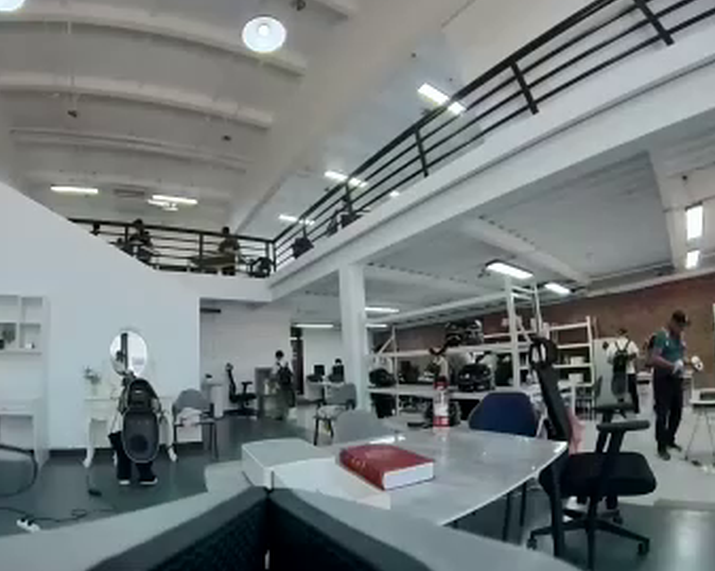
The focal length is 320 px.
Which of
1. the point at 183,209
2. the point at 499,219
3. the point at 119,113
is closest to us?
the point at 499,219

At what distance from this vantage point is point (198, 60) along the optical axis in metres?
4.563

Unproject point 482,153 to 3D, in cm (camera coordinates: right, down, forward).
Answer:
(108.2, -111.3, 272.3)

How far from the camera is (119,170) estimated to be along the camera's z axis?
6122mm

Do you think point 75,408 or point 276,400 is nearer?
point 75,408

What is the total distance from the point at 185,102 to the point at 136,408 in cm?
546.0

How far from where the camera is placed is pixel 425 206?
3290mm

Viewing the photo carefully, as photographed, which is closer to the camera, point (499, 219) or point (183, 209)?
point (499, 219)

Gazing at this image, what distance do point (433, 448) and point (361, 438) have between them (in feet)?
1.985

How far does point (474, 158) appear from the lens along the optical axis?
2784 mm

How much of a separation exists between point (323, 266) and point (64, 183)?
671.6 cm

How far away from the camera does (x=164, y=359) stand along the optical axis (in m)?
3.310

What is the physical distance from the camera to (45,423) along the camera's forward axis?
220.0 centimetres

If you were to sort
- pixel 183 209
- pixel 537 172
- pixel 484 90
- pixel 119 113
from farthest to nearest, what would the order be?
pixel 183 209
pixel 119 113
pixel 484 90
pixel 537 172

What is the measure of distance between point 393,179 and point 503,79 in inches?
69.75

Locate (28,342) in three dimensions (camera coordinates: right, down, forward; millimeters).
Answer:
(-3457, 510, 2252)

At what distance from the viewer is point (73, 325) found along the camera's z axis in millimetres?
2666

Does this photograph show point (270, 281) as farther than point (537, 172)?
Yes

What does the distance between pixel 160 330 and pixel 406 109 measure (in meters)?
5.783

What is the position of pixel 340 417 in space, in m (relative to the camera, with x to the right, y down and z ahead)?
(-0.073, 0.709, 1.657)

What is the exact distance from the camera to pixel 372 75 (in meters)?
4.353

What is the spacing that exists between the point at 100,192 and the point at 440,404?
846.2 centimetres

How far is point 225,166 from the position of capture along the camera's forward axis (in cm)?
703.0
